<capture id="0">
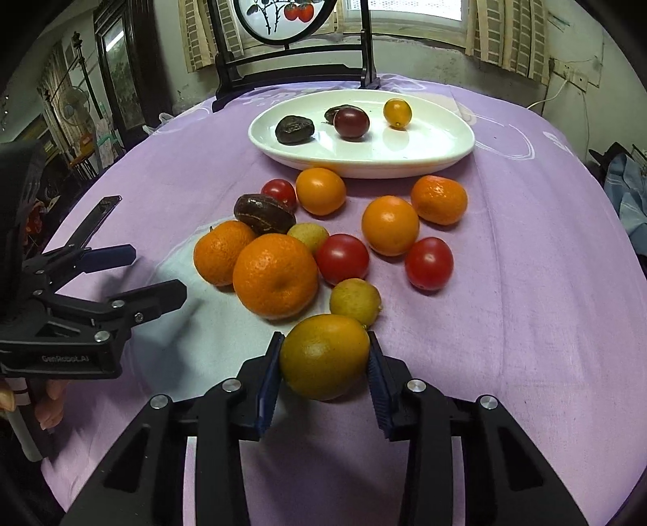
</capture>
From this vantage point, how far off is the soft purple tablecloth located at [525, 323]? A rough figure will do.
The soft purple tablecloth located at [525, 323] sits about 12 cm away.
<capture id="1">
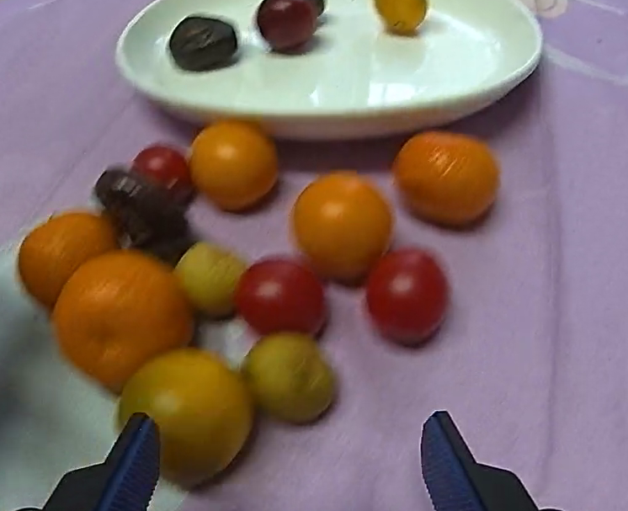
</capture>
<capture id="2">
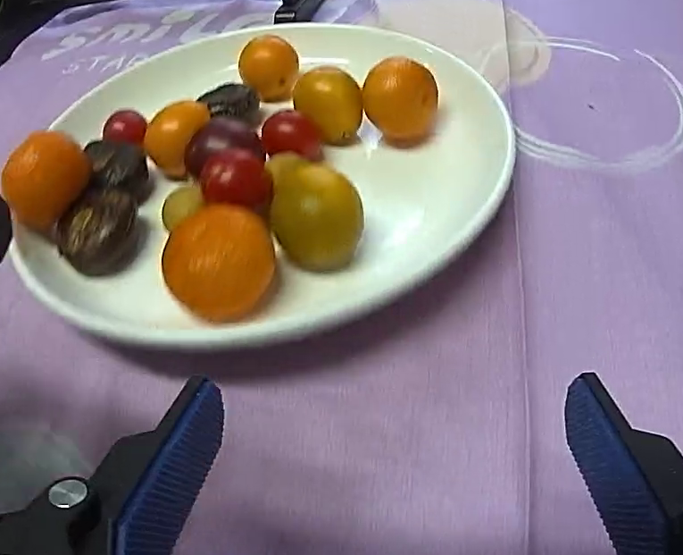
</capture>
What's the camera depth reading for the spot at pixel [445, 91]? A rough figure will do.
29 cm or so.
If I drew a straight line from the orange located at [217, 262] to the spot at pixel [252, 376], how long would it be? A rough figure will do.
About 5 cm.
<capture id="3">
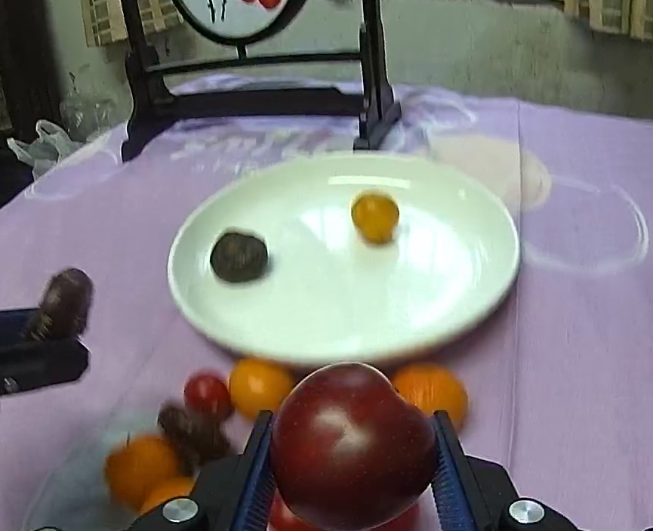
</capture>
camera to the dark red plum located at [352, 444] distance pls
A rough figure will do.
Around 9 cm.
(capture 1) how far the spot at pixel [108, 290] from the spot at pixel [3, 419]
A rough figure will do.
About 7 cm.
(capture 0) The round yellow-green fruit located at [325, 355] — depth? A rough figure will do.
Close to 9 cm.
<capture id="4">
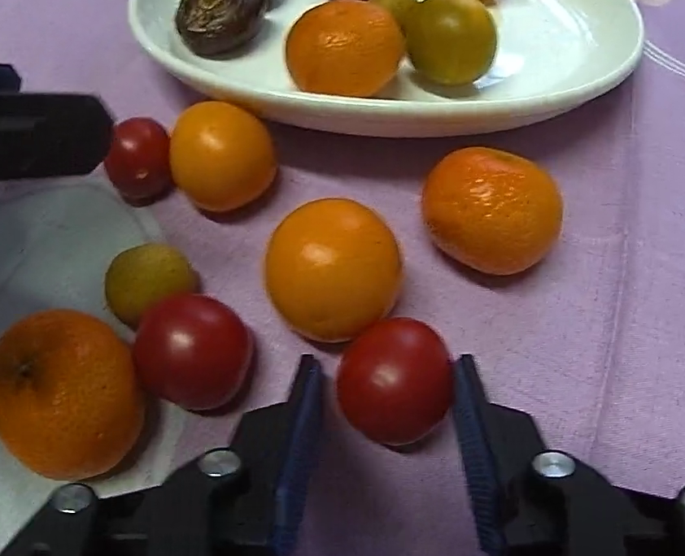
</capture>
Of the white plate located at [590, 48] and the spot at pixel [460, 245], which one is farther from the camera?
It's the white plate located at [590, 48].
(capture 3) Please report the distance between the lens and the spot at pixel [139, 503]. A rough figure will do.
It's roughly 19 cm from the lens.
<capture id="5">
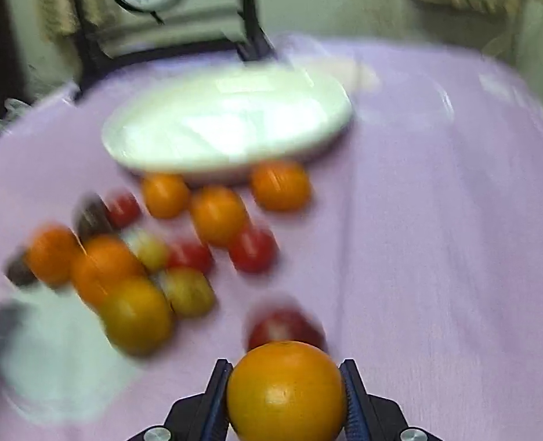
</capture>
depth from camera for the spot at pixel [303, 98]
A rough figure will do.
It's roughly 40 cm from the lens.
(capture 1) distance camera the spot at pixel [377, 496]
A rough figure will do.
I'd say 14 cm.
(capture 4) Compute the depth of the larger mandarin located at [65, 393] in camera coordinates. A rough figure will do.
Close to 10 cm.
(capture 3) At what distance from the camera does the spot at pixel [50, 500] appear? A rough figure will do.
I'd say 22 cm.
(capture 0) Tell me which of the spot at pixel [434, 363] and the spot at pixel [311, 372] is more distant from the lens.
The spot at pixel [434, 363] is further.
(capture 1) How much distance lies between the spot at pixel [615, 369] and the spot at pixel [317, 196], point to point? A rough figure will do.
Just about 12 cm.
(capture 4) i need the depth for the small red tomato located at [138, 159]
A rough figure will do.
Its depth is about 16 cm.
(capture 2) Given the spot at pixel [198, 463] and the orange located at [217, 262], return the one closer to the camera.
The spot at pixel [198, 463] is closest.
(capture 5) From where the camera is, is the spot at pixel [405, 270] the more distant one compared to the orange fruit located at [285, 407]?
Yes
